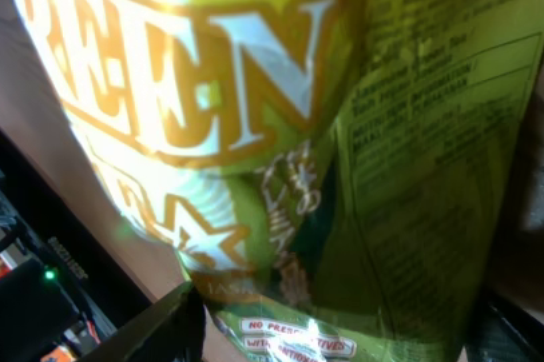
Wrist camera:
In the tool frame, the up-or-down offset from the tool line to the packet near (289, 50) is 6 cm up.
The camera's distance to the packet near (289, 50) comes out to 4 cm.
